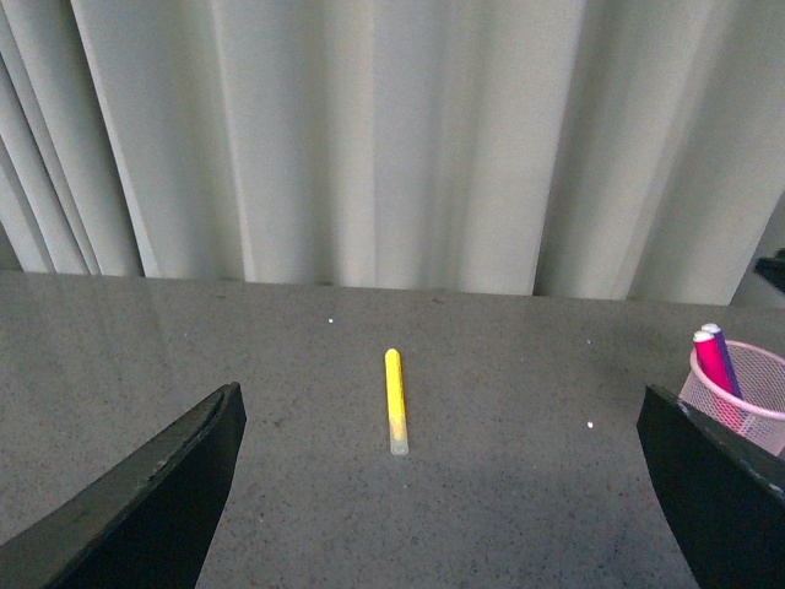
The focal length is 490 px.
Q: lateral offset of the pink pen at (709, 358) from the end effector's fingertips.
Options: right 25.1 cm | left 25.1 cm
right 25.1 cm
How much should the hand move in the plane at right angles to the fingers to point right at the yellow pen at (396, 410)?
Options: left 0.4 cm / up 24.8 cm | left 0.4 cm / down 24.8 cm
left 0.4 cm / down 24.8 cm
how far r the fingers from the purple pen at (713, 328)
Options: 78.6 cm | 39.1 cm
39.1 cm
From where this photo was taken, how far away is the pink pen at (709, 358)?
Options: 39.6 cm | 14.8 cm | 24.2 cm
39.6 cm
Would moving the gripper 50 cm in its pointing direction leave it still before the yellow pen at (396, 410)?
Options: Yes | No
No
